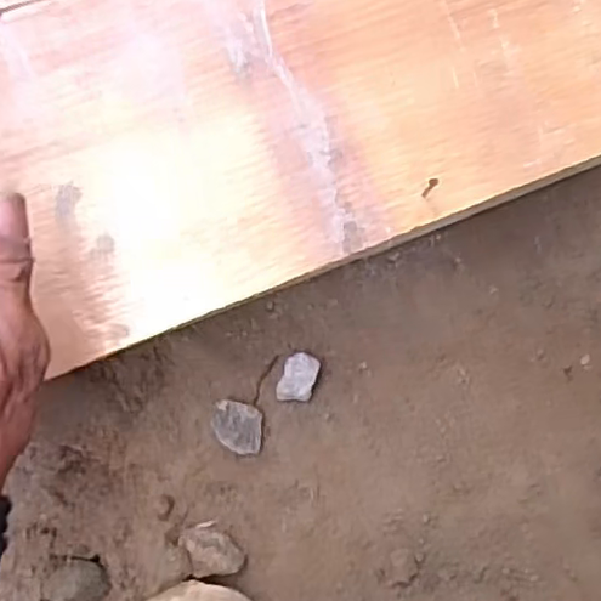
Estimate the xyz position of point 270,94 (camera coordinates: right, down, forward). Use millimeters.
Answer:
(-16, -112, 412)

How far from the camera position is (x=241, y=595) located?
0.440 m

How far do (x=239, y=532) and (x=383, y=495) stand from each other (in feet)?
0.297

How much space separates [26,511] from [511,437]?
0.987 feet

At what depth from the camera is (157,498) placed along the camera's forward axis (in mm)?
455

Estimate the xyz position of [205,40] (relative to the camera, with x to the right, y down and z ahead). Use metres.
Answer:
(-0.052, -0.142, 0.414)

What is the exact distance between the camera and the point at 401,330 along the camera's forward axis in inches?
18.94

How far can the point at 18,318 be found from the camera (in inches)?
12.41

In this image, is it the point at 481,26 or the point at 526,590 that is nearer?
the point at 481,26

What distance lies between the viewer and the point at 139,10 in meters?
0.416

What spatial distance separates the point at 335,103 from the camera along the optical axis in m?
0.415

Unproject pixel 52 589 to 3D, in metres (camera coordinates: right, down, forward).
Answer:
(-0.146, 0.171, 0.453)

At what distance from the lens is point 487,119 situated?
42.2 cm

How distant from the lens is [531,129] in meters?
0.422

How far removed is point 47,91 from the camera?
1.344ft

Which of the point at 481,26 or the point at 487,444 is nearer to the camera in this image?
the point at 481,26

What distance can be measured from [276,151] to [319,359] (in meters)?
0.134

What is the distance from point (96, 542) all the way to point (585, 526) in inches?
11.98

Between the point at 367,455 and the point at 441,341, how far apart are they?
0.283ft

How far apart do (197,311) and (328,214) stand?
3.44 inches
